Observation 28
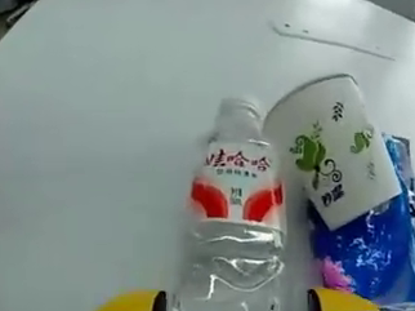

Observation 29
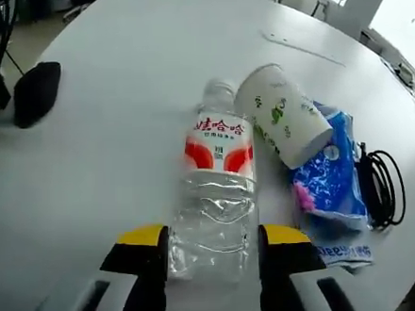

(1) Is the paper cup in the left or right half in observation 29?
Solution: Right.
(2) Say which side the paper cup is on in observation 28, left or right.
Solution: Right.
